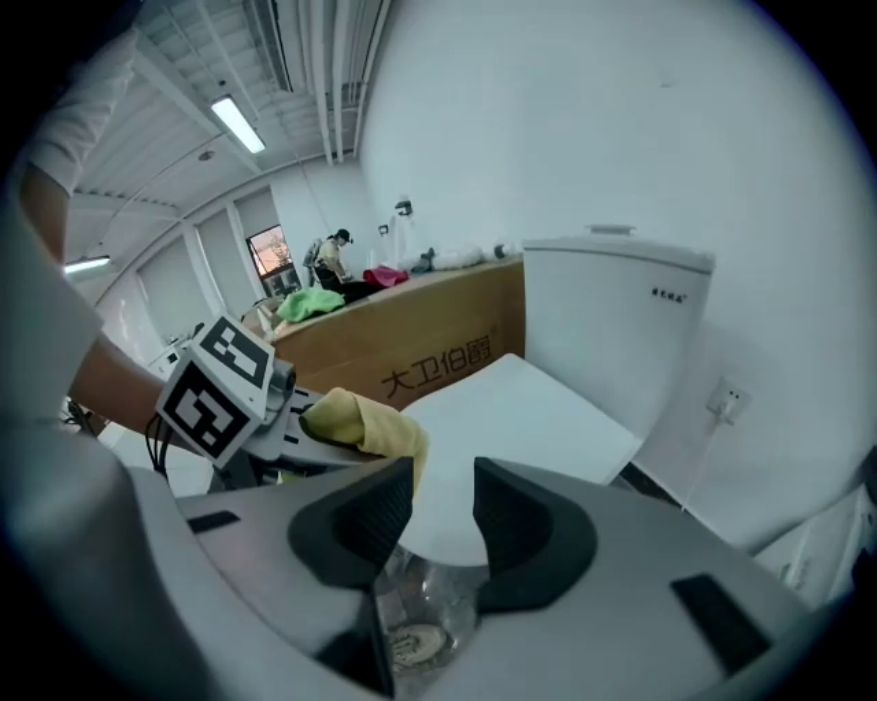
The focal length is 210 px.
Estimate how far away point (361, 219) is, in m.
2.988
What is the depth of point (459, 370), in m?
0.627
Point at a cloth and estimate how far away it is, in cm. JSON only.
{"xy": [363, 419], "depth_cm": 17.4}
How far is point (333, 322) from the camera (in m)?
0.422
